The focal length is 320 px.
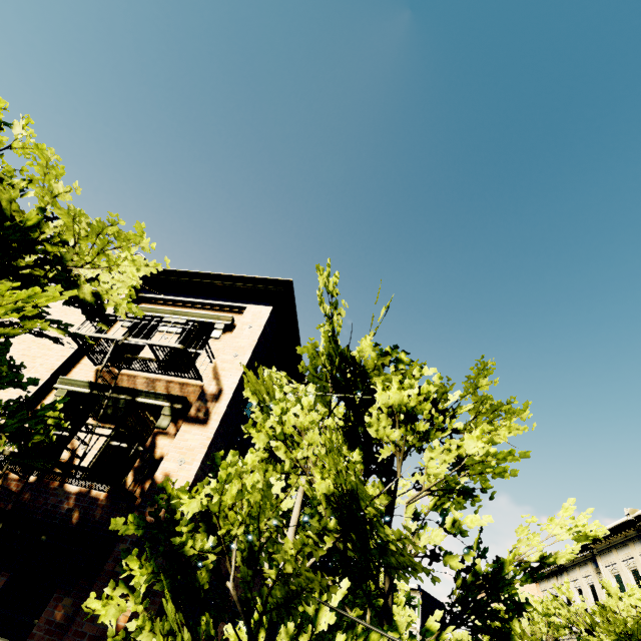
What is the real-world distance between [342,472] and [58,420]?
631 centimetres

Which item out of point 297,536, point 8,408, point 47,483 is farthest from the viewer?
point 47,483

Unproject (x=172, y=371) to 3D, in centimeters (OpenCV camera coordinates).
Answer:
(-394, 135, 855)

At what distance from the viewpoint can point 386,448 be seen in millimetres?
4855

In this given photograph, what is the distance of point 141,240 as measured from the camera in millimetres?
5195

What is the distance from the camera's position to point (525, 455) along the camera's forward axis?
3.91 m

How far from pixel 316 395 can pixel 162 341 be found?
5.96 m

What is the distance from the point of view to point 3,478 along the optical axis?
6.98 m

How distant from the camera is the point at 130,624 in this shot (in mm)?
3406

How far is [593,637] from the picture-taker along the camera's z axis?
1319cm

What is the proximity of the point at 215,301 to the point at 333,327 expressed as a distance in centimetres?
602

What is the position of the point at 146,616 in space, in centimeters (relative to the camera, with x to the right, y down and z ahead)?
(-192, 326, 354)

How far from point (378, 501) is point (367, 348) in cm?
278

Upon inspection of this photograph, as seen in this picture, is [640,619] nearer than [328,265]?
No

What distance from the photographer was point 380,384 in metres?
4.88

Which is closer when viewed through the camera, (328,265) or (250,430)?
(250,430)

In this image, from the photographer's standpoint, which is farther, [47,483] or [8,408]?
[47,483]

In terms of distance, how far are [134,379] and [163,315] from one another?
235 cm

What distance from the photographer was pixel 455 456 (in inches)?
167

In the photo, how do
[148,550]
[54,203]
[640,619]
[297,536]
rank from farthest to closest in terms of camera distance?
[640,619], [297,536], [54,203], [148,550]

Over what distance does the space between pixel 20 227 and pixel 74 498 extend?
5.42 meters

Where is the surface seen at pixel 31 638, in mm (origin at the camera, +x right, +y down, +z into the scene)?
(-4610, 5073, 5113)

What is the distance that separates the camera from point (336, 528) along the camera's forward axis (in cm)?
496
